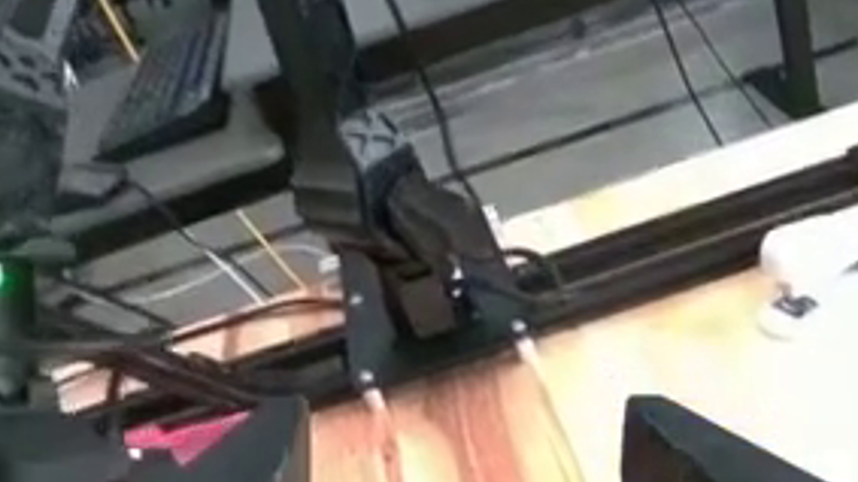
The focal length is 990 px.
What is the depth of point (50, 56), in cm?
42.6
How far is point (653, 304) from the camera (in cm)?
66.7
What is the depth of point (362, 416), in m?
0.663
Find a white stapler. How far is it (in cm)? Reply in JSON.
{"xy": [835, 256], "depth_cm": 59.3}
